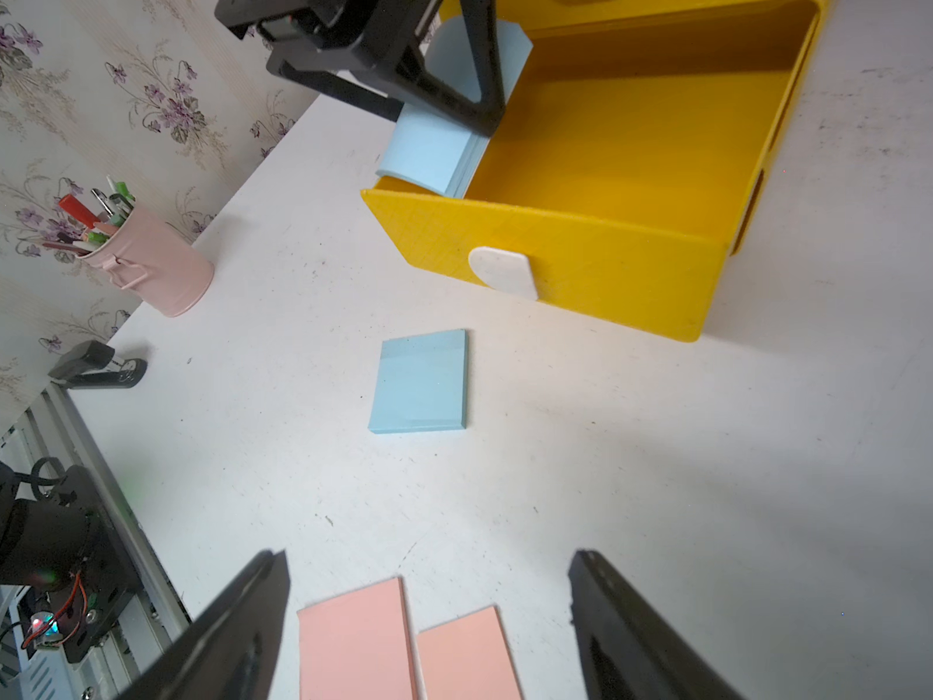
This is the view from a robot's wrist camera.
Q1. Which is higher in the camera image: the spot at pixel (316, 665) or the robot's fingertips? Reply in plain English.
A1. In the camera image, the robot's fingertips appear higher than the spot at pixel (316, 665).

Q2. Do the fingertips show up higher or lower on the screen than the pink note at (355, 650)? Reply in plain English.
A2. In the picture, the fingertips appear higher than the pink note at (355, 650).

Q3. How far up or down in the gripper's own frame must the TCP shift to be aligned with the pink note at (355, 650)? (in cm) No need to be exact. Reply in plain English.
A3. The up/down offset of the pink note at (355, 650) from the tool axis, in the gripper's frame, is 18 cm down.

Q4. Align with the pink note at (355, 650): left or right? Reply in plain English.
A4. With the gripper as reference, the pink note at (355, 650) sits to the left.

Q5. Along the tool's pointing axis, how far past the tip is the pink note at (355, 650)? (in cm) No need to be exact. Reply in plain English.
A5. Along where the gripper points, the separation between its tips and the pink note at (355, 650) is 8 cm.

